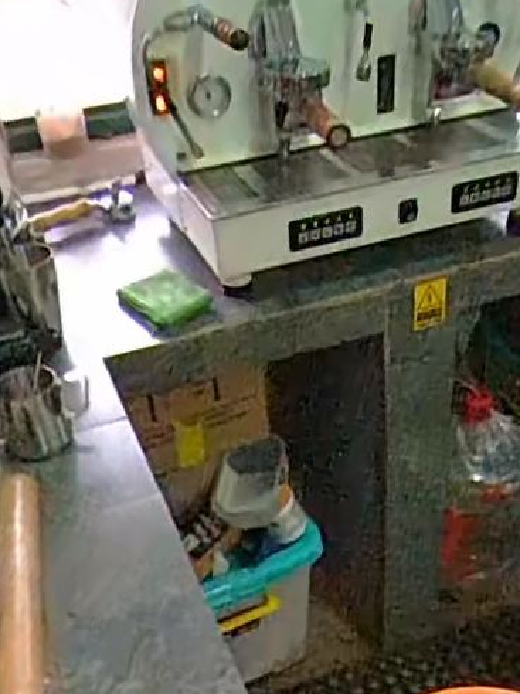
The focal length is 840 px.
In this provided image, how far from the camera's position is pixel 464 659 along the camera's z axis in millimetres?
2015

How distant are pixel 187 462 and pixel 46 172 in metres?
0.693

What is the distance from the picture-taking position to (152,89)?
1.278 metres

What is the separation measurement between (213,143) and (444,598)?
124.8cm

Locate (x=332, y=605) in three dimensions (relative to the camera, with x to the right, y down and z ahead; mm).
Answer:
(165, 591, 1890)

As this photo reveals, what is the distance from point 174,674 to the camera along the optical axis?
0.743 metres

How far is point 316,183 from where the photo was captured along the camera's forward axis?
1.469m

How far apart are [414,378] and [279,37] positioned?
70.4 cm

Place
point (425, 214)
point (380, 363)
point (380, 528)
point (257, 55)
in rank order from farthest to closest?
point (380, 528), point (380, 363), point (425, 214), point (257, 55)

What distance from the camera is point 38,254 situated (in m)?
1.213

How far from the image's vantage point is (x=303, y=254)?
4.270 ft

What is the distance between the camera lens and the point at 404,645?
1983 millimetres

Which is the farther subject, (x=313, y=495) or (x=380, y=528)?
(x=380, y=528)

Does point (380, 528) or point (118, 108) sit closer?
point (118, 108)

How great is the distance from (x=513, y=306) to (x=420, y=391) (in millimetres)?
243

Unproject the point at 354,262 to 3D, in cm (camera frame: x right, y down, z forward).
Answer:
(15.2, -13.4, 133.6)

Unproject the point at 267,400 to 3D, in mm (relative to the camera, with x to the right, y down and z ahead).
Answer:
(13, 95, 1483)

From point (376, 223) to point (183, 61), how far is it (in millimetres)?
379

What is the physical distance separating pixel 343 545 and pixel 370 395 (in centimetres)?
43.0

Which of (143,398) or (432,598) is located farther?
(432,598)

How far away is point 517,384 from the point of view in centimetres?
173.4

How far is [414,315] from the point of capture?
1.424 m

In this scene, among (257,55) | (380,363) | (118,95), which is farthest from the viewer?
(118,95)
